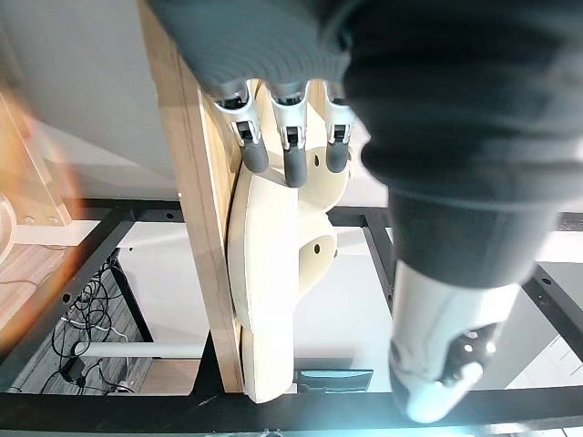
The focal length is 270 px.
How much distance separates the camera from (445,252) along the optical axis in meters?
0.061

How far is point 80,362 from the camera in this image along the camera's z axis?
100.2 centimetres

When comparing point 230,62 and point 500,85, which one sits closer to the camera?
point 500,85

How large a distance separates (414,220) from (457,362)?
0.046 meters

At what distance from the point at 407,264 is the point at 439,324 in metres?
0.018

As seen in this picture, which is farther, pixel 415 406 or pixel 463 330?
pixel 415 406

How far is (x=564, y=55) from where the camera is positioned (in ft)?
0.138

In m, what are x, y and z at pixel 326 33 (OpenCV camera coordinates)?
(0.006, -0.040, 0.058)

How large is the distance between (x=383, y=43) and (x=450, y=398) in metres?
0.104

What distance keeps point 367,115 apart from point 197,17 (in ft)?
0.134

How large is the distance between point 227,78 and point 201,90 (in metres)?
0.018

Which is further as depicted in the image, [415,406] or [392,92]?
[415,406]

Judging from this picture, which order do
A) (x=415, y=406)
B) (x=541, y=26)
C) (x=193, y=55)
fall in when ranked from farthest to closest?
(x=415, y=406) → (x=193, y=55) → (x=541, y=26)

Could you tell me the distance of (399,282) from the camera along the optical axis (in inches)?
3.01

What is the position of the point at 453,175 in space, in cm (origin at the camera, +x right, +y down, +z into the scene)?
(2.9, -1.0, 5.3)

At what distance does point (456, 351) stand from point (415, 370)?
0.017 meters

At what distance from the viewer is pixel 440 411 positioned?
0.321 ft

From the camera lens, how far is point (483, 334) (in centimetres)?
7.0

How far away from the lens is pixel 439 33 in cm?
4.6

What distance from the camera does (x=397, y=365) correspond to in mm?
91

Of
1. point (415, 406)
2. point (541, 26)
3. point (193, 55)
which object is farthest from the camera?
point (415, 406)

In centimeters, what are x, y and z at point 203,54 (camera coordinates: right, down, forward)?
(-2.3, -4.1, 6.6)

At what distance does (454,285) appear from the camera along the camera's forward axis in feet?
0.207
